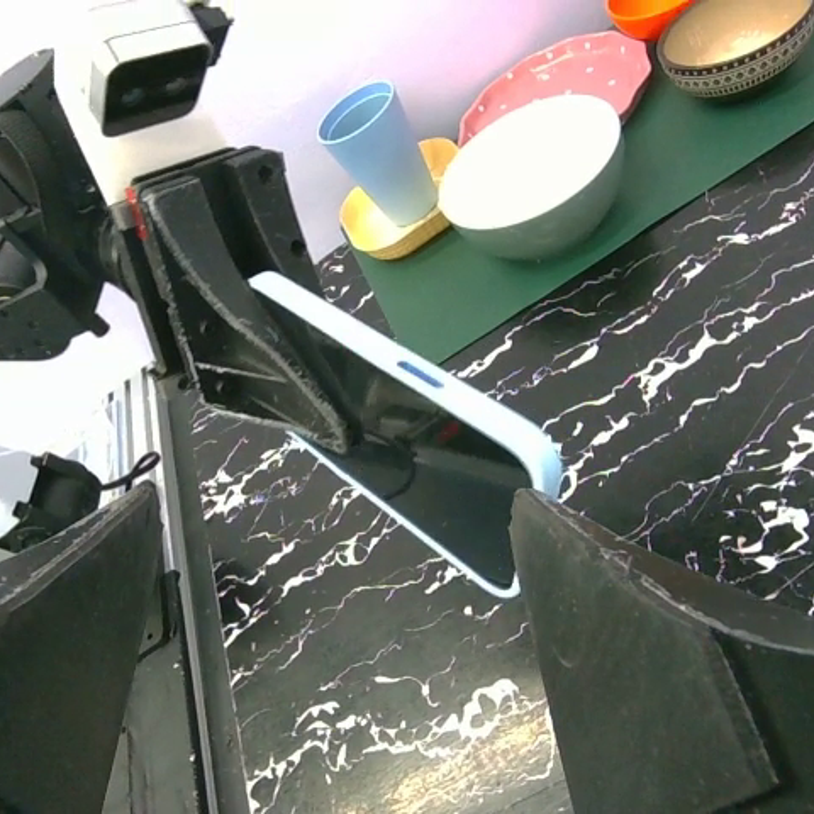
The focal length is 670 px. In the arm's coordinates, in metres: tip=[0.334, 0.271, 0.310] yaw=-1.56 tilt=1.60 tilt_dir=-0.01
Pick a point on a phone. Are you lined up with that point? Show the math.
Phone: pixel (443, 457)
Going straight down, the gripper lands at: (627, 781)
Error right in the image ~ 0.006 m, ignoring height (the point only appears left of the landing spot because of the viewpoint)
Error up in the image ~ 0.053 m
Image right, in the arm's axes = (cos(yaw), sin(yaw)) = (cos(-1.56), sin(-1.56)) = (0.011, -1.000)
Image up, in the arm's axes = (-sin(yaw), cos(yaw)) = (1.000, 0.011)
Move = error right * image right + error up * image up = 0.006 * (0.011, -1.000) + 0.053 * (1.000, 0.011) = (0.053, -0.005) m
New position = tip + move = (0.334, 0.271) + (0.053, -0.005) = (0.387, 0.266) m
Distance to move = sqrt(0.053**2 + (-0.005)**2) = 0.053 m
Lined up (within 0.02 m)? 0.053 >= 0.02, so no
